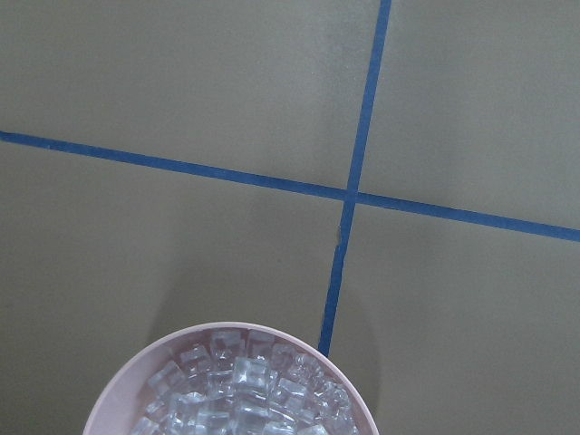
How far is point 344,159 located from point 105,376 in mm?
289

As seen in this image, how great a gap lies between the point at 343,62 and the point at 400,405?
30.9 centimetres

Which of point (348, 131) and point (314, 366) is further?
point (348, 131)

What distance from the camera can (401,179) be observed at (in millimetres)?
375

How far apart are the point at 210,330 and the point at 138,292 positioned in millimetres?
128

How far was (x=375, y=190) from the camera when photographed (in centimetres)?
37.6

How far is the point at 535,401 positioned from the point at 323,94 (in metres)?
0.32

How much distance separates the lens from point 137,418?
12.55 inches

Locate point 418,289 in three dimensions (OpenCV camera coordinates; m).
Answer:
(0.110, 0.064, 0.365)

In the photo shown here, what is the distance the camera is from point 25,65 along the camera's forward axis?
0.41 metres

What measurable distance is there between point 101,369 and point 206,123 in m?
0.24

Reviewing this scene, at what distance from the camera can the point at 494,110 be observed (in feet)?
1.24

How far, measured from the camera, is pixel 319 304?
368 mm

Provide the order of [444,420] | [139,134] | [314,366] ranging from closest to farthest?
[314,366] → [444,420] → [139,134]

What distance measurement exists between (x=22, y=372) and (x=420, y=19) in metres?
0.49

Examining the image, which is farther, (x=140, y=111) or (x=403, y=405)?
(x=140, y=111)

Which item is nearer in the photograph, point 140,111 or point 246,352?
point 246,352

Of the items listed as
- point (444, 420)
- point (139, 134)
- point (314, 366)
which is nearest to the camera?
point (314, 366)

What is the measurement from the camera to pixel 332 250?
1.222 feet

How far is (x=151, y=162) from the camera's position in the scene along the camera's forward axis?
0.39m

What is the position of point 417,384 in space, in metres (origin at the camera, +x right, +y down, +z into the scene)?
(0.107, 0.143, 0.356)

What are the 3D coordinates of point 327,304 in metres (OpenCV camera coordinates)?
(0.032, 0.078, 0.367)

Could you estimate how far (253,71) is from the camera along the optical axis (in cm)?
39.5
